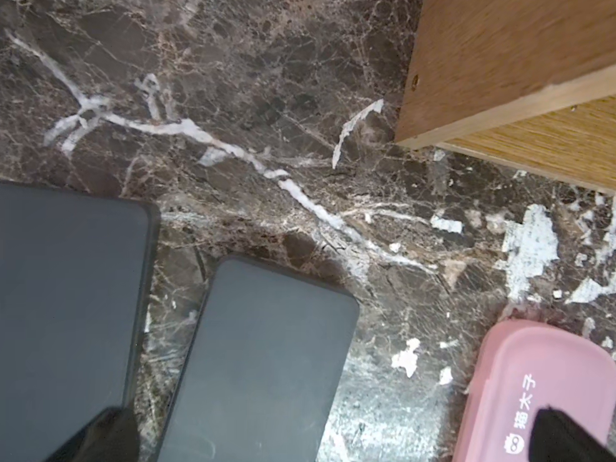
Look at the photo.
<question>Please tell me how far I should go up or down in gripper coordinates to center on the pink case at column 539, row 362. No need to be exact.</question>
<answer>You'd move 8 cm down.</answer>
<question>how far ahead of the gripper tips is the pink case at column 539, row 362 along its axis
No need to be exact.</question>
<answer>9 cm from the fingertips.</answer>
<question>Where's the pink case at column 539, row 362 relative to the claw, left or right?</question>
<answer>Easy: right.</answer>
